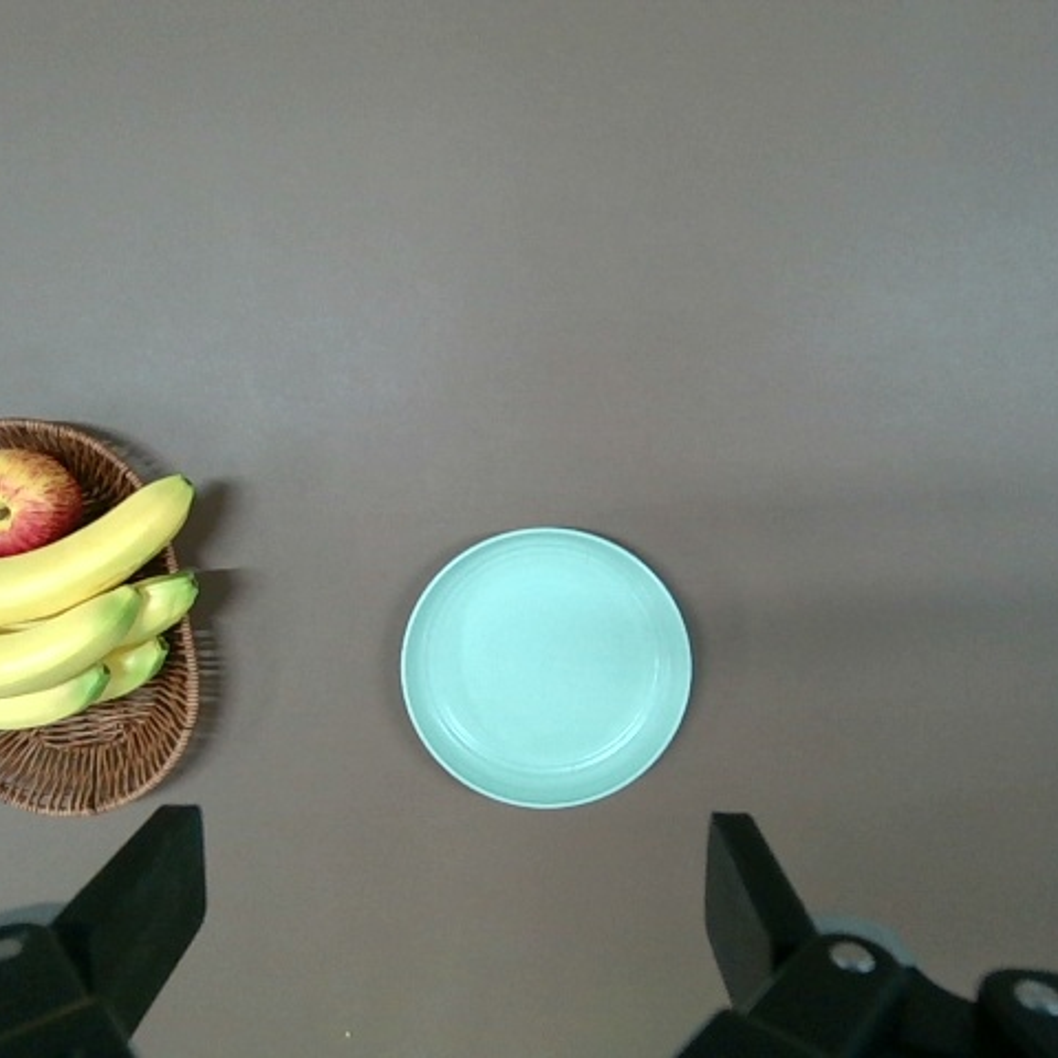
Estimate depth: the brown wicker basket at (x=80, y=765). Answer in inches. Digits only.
24.3

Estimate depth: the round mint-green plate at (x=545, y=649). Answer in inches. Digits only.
23.8

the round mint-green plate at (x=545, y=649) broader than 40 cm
no

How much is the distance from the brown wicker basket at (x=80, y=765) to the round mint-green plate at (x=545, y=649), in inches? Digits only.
13.7

